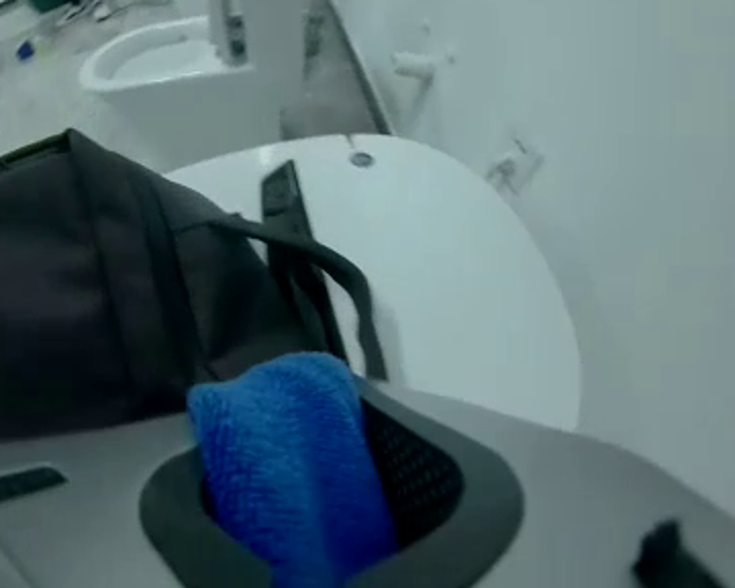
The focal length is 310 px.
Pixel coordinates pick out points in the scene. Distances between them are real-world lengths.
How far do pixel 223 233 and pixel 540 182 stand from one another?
1.453 feet

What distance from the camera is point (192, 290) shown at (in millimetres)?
152

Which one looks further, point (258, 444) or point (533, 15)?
point (533, 15)

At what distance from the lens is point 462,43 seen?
0.477 meters

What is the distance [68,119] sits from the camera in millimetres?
814

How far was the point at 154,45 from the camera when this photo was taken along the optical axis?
57.6 cm

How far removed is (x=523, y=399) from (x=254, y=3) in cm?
71.0

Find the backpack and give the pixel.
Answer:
[27,290]

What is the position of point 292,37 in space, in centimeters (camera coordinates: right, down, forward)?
(-14.4, -51.3, 47.6)

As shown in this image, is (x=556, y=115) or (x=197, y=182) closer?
(x=197, y=182)

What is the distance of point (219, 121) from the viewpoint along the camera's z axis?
62.7 centimetres

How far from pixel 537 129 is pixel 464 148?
0.645 feet

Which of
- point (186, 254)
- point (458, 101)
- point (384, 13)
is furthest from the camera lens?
point (384, 13)

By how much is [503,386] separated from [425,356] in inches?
2.64

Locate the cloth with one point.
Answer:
[282, 466]

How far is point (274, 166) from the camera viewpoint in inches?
10.72

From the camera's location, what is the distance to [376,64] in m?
0.901

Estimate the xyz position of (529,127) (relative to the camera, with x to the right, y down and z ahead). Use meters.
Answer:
(0.254, -0.242, 0.401)

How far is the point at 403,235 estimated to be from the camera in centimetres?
24.7
